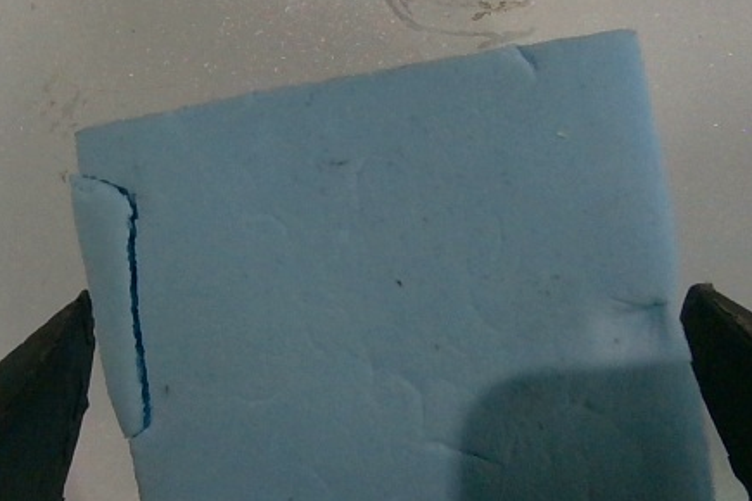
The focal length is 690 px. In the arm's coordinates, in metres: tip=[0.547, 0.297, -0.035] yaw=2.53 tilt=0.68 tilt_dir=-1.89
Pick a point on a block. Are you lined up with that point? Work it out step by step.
Block: at (391, 339)
Spot straight below the gripper: (356, 307)
Offset right in the picture: about 0.008 m
Offset up in the picture: about -0.001 m
Picture right, in the arm's axes = (cos(yaw), sin(yaw)) = (cos(2.53), sin(2.53)) = (-0.819, 0.574)
Picture up, in the arm's axes = (-sin(yaw), cos(yaw)) = (-0.574, -0.819)
Move = offset right * picture right + offset up * picture up = 0.008 * (-0.819, 0.574) + (-0.001) * (-0.574, -0.819) = (-0.006, 0.005) m
Target = tip + move = (0.547, 0.297) + (-0.006, 0.005) = (0.541, 0.302) m
Distance to move = sqrt((-0.006)^2 + 0.005^2) = 0.008 m
Lined up (within 0.02 m)? 0.008 < 0.02, so yes
